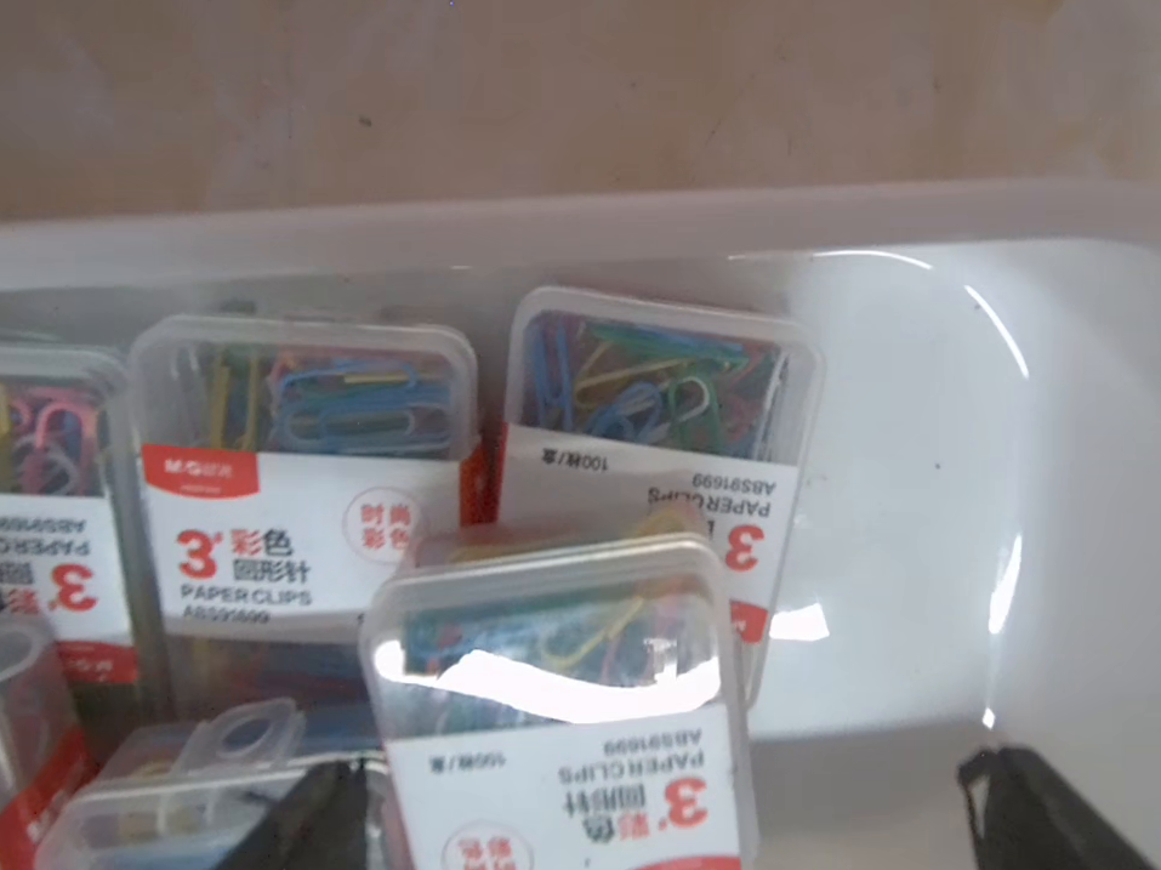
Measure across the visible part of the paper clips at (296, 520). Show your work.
Physical span: about 6.2 cm
Opposite edges: (288, 694), (307, 320)
Apparent span = sqrt((307 - 288)^2 + (694 - 320)^2) = 374 px
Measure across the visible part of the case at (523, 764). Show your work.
Physical span: about 5.2 cm
Opposite edges: (392, 783), (748, 732)
Apparent span = sqrt((748 - 392)^2 + (783 - 732)^2) = 360 px
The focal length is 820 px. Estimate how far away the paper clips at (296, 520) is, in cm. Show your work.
Distance from the camera = focal length * physical span / apparent span = 820 * 6.2 / 374 = 13.6 cm
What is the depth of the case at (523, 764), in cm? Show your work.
Distance from the camera = focal length * physical span / apparent span = 820 * 5.2 / 360 = 11.8 cm
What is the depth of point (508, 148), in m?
0.145
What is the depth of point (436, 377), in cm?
12.8
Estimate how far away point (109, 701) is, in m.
0.138
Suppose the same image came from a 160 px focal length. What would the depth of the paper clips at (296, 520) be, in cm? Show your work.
Distance from the camera = focal length * physical span / apparent span = 160 * 6.2 / 374 = 2.7 cm
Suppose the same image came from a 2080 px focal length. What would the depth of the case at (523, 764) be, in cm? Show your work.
Distance from the camera = focal length * physical span / apparent span = 2080 * 5.2 / 360 = 30.0 cm
